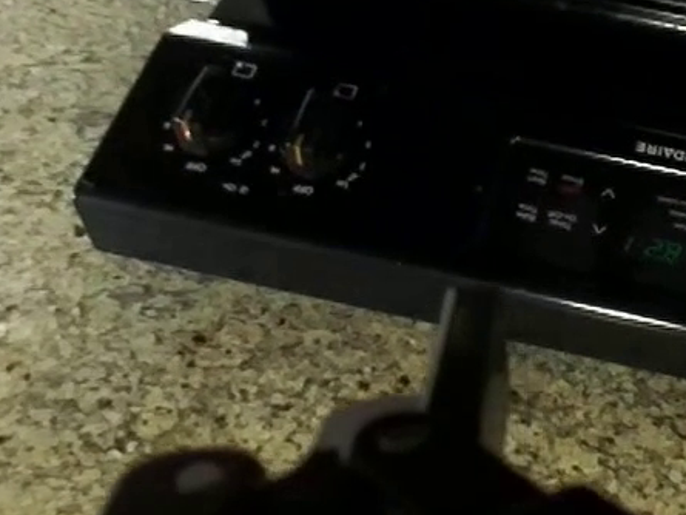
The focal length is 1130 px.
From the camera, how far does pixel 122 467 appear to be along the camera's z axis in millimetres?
727

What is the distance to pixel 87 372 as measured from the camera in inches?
30.71

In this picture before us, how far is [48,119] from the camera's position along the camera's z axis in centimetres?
96.2

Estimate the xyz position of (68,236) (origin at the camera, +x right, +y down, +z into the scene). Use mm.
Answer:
(-187, -16, 868)

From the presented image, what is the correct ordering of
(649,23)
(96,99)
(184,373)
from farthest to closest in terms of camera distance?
(96,99) > (649,23) > (184,373)

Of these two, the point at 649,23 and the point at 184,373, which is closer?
the point at 184,373

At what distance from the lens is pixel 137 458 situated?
73.0 centimetres

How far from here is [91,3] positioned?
1.080 meters

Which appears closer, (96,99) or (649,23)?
(649,23)

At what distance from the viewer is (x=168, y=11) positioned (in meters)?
1.071

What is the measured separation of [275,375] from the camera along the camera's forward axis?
2.521 feet

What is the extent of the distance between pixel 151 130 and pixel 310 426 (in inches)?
8.78

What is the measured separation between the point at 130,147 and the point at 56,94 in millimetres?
227

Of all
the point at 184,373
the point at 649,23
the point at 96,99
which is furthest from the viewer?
the point at 96,99

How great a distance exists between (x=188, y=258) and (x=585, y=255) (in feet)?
0.858

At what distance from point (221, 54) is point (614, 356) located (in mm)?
343

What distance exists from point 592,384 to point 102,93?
0.482 metres

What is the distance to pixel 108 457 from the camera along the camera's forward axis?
0.733 m

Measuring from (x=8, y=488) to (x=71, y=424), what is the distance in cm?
5.1

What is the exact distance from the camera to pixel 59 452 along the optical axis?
2.418 feet

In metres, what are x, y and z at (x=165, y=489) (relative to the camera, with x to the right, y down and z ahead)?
(-0.016, 0.021, 0.112)

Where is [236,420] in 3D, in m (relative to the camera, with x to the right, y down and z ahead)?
(-0.063, 0.101, 0.745)
